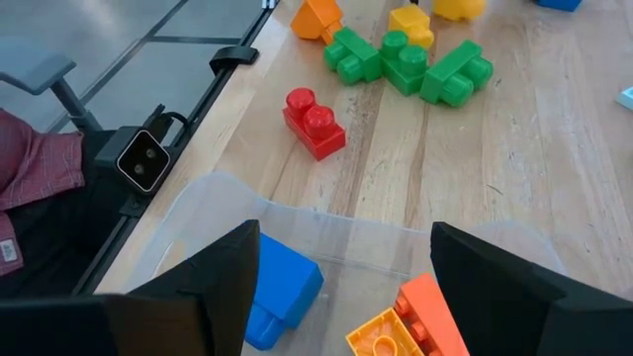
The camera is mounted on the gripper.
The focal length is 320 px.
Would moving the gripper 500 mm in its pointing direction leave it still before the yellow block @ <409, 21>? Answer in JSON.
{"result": false}

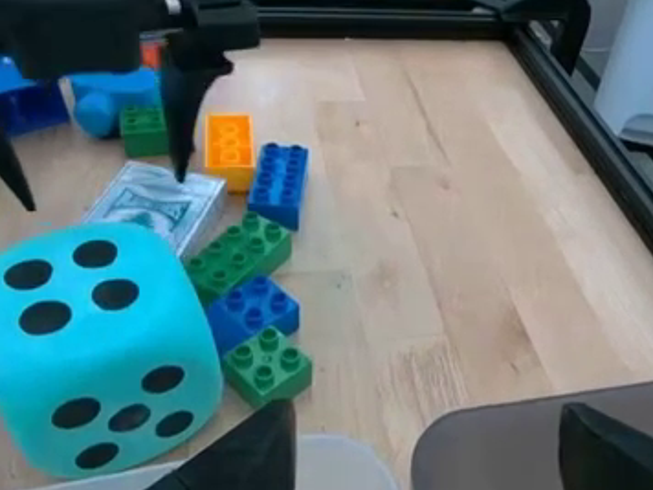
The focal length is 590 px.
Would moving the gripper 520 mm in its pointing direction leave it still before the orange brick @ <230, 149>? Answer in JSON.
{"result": false}

